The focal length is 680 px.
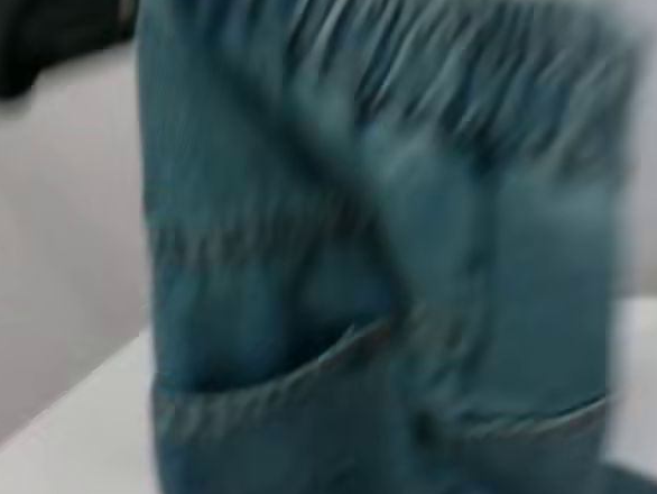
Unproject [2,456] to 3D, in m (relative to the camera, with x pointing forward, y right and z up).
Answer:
(0.678, -0.323, -0.208)

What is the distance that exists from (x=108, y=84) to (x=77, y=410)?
379 millimetres

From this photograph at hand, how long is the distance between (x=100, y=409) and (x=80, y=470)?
0.095 meters

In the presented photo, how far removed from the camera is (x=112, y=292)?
972 mm

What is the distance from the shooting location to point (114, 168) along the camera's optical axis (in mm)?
885

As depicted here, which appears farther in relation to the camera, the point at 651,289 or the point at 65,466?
the point at 65,466

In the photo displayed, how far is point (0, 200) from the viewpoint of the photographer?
3.060ft

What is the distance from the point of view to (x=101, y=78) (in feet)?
2.670

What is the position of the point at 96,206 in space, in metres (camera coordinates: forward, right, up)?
(0.919, -0.312, 0.055)

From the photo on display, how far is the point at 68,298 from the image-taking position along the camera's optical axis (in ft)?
3.218

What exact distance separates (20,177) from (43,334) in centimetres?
21.8

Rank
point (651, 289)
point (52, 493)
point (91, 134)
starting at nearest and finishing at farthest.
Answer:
point (651, 289), point (52, 493), point (91, 134)

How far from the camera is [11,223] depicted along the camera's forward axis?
3.103 ft

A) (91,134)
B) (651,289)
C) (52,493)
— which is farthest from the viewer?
(91,134)

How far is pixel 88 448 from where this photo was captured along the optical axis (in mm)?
605

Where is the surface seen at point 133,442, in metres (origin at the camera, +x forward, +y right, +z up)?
(0.573, -0.163, -0.164)

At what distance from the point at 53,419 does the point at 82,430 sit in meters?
0.075

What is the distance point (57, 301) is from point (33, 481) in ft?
1.363

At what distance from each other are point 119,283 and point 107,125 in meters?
0.234

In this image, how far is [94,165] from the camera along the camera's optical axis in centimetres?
89.0

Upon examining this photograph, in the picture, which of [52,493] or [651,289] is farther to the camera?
[52,493]

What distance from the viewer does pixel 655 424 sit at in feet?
1.064
